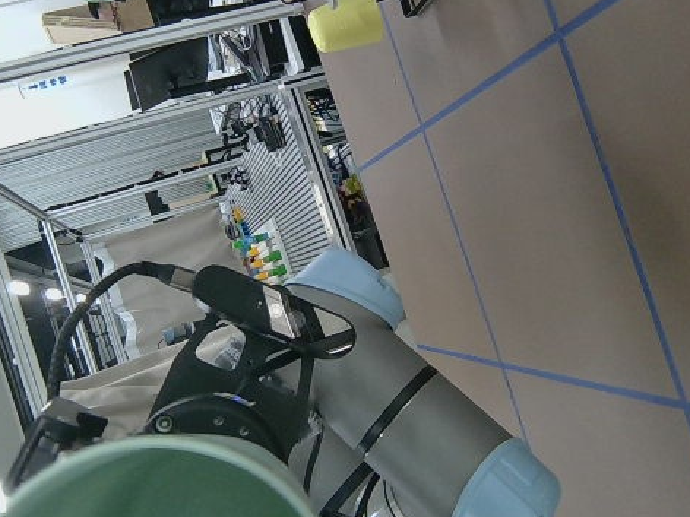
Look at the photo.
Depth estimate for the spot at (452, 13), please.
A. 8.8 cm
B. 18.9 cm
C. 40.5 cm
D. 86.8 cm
D
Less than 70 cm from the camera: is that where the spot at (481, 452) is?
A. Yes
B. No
A
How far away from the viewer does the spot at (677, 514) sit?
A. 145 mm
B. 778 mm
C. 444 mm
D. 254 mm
B
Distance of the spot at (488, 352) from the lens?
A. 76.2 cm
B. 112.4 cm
B
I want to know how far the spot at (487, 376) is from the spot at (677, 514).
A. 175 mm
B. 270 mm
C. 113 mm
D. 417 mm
D
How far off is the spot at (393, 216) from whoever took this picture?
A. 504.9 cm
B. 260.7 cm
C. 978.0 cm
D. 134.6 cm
D
